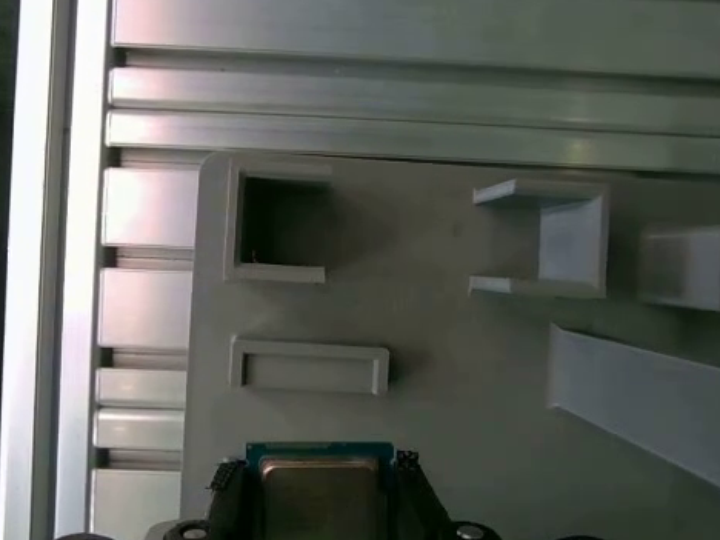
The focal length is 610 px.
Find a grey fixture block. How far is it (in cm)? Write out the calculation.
Pixel: (573, 228)
Edge pixels: (536, 294), (542, 180)
Size in pixels = √((542 − 536)² + (294 − 180)²) = 114 px
True size ≈ 3.8 cm
Depth = focal length × true size ÷ size in pixels = 610 × 3.8 ÷ 114 = 20.3 cm
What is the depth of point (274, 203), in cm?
23.6
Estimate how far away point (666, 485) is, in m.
0.240
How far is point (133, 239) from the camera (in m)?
0.241
